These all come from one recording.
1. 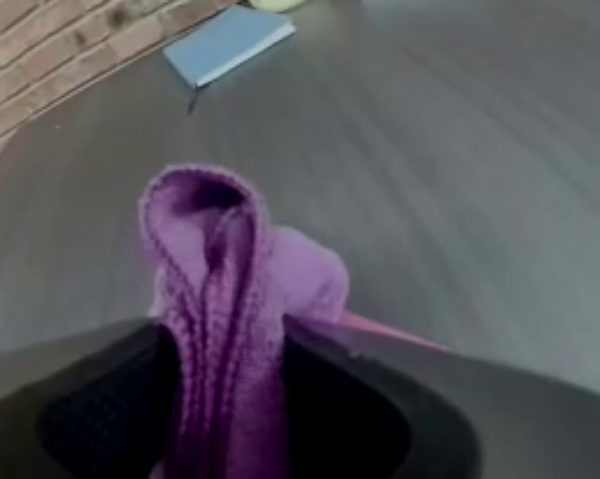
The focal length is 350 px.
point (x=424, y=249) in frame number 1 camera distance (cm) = 17.4
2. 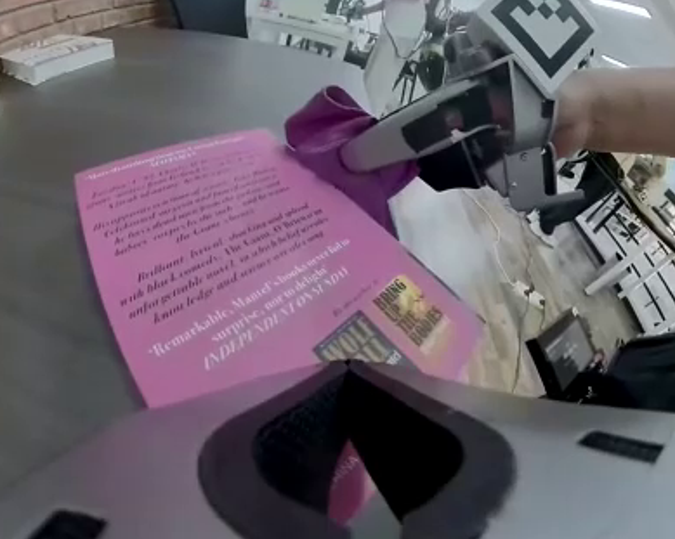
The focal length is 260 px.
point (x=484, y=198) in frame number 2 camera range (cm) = 218.9
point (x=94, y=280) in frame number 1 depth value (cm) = 23.1
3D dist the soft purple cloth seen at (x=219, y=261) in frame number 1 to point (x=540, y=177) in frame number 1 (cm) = 17.1
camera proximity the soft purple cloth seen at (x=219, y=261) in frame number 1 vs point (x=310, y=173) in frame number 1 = soft purple cloth seen at (x=219, y=261) in frame number 1
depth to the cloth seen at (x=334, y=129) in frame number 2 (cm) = 17.0
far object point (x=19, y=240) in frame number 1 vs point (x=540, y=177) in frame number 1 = point (x=19, y=240) in frame number 1
